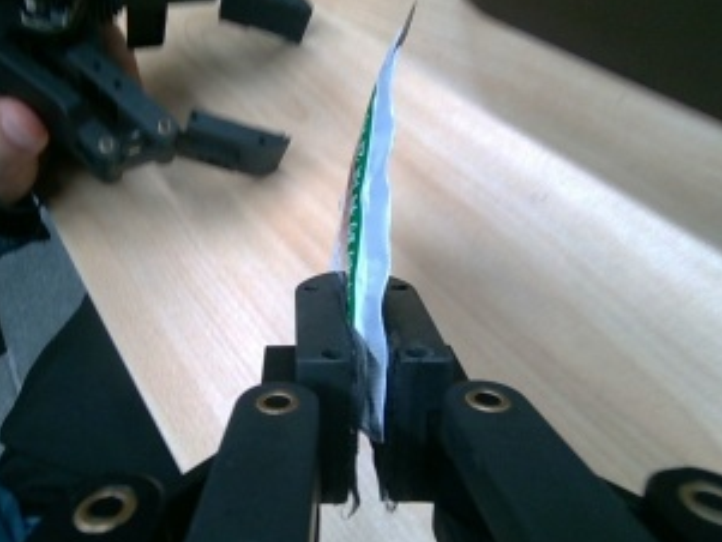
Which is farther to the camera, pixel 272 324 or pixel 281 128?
pixel 281 128

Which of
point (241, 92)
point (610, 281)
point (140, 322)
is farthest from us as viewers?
point (241, 92)

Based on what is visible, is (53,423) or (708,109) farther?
(53,423)

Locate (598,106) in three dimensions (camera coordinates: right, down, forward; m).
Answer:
(0.080, -0.056, 0.185)

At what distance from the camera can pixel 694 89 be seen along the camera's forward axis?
166mm

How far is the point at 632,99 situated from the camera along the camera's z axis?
7.16 inches

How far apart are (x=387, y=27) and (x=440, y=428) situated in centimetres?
20.8

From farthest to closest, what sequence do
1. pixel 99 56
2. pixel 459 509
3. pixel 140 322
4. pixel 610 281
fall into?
pixel 140 322, pixel 99 56, pixel 610 281, pixel 459 509

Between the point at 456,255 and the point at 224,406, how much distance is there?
0.322 ft

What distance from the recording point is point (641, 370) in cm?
14.9

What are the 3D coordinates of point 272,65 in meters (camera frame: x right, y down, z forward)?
(-0.044, -0.100, 0.253)

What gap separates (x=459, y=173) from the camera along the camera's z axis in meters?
0.193

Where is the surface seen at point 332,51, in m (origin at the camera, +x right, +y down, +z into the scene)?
(-0.014, -0.102, 0.242)

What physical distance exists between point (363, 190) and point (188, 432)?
0.136m

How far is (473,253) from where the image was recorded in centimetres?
17.8

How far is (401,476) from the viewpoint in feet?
0.255

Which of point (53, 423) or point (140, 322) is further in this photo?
point (53, 423)

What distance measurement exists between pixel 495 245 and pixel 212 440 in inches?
4.66

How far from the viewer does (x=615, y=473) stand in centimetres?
14.1

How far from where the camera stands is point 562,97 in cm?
19.1

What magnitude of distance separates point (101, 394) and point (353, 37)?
230 mm

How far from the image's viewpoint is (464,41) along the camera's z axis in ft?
0.712

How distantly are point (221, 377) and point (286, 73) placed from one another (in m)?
0.147
